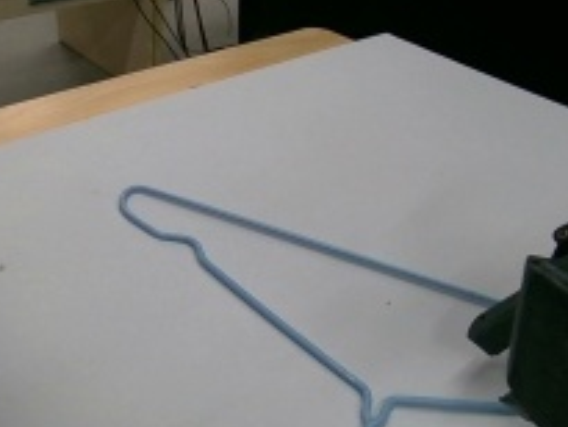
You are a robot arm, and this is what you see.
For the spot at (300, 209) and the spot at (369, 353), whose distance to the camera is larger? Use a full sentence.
Of the spot at (300, 209) and the spot at (369, 353), the one sitting further away is the spot at (300, 209).
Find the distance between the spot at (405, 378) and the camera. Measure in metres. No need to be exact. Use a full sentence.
Measured from the camera, the spot at (405, 378) is 0.32 m away.
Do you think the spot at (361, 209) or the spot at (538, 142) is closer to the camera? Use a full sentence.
Of the spot at (361, 209) and the spot at (538, 142), the lower depth value goes to the spot at (361, 209).
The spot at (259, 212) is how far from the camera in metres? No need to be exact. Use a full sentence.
In this image, the depth of the spot at (259, 212) is roughly 0.41 m.
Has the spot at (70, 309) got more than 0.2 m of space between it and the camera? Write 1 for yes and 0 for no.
1
